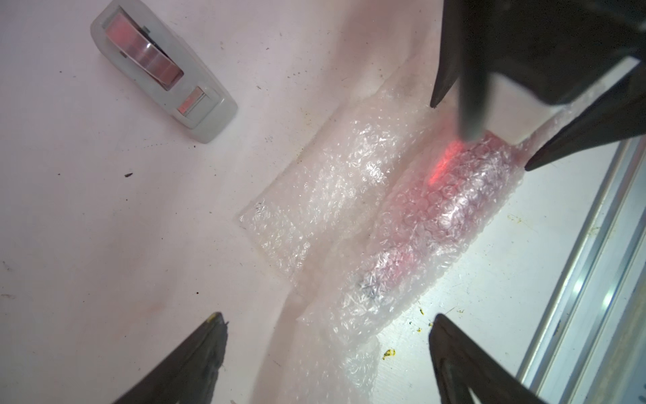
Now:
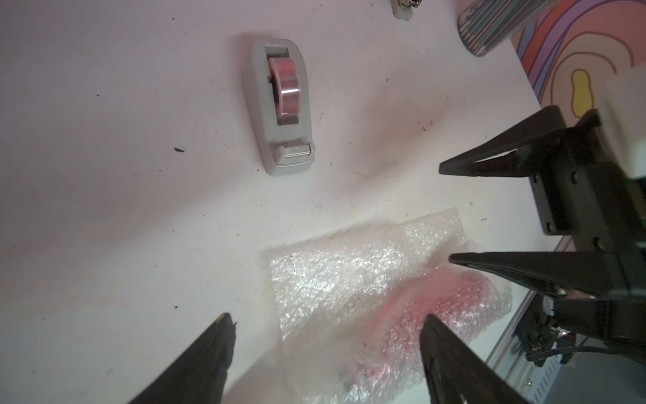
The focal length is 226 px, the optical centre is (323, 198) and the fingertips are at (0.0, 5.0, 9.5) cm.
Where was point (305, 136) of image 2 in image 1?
[197, 82]
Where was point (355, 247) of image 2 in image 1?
[327, 154]
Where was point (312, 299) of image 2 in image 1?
[304, 229]
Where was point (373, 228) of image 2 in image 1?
[341, 121]
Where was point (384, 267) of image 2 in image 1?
[369, 153]
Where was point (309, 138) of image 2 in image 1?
[205, 80]
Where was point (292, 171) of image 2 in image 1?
[221, 123]
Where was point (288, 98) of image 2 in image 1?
[149, 59]
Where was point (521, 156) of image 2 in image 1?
out of view
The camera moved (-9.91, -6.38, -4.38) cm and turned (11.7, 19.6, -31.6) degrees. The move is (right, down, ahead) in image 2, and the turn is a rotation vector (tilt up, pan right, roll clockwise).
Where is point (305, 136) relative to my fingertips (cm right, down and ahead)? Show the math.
Match in image 1: (197, 82)
Lens distortion: small
Corrected for the turn = (197, 82) rotated by (-11.7, -19.6, 31.6) degrees = (183, 43)
Shift in x = 183 − 305 = -122 px
Pixels from centre = 183 − 323 = -140 px
Depth = (focal length × move right − pixels from centre × move ahead) ÷ shift = (226 × (-9.91) − (-140) × (-4.38)) ÷ (-122) = (-2239.66 − 613.2) ÷ (-122) = -2852.86 ÷ (-122) = 23.4 cm
Right of the camera ≈ -1.9 cm
Down from the camera ≈ -6.1 cm
From the fingertips = (right, down, depth) − fingertips = (-1.9, -6.1, 23.4) − (0.0, 5.0, 9.5) = (-1.9, -11.1, 13.9) cm
Would closing now pinch that exact spot? no
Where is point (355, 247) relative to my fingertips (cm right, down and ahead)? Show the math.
Match in image 1: (327, 154)
Lens distortion: small
Corrected for the turn = (327, 154) rotated by (-11.7, -19.6, 31.6) degrees = (262, 185)
Shift in x = 262 − 355 = -93 px
Pixels from centre = 262 − 323 = -61 px
Depth = (focal length × move right − pixels from centre × move ahead) ÷ shift = (226 × (-9.91) − (-61) × (-4.38)) ÷ (-93) = (-2239.66 − 267.18) ÷ (-93) = -2506.84 ÷ (-93) = 27.0 cm
Right of the camera ≈ 3.8 cm
Down from the camera ≈ 5.5 cm
From the fingertips = (right, down, depth) − fingertips = (3.8, 5.5, 27.0) − (0.0, 5.0, 9.5) = (3.8, 0.5, 17.5) cm
Would closing now pinch that exact spot? no
